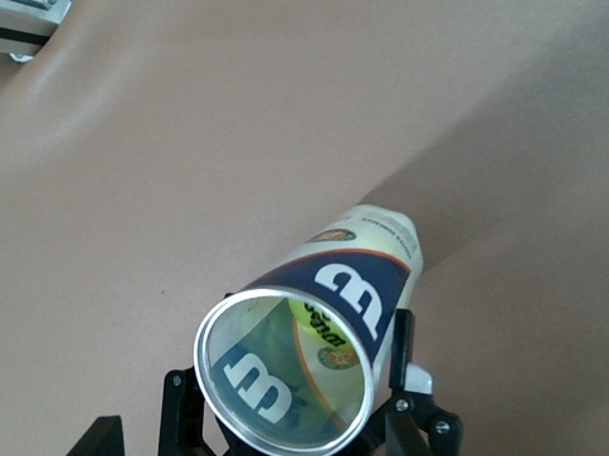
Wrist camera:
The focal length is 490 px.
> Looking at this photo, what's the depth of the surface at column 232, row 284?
approximately 0.419 m
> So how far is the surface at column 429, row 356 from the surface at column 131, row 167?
approximately 0.297 m
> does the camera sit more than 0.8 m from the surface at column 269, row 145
no
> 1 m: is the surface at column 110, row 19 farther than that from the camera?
no
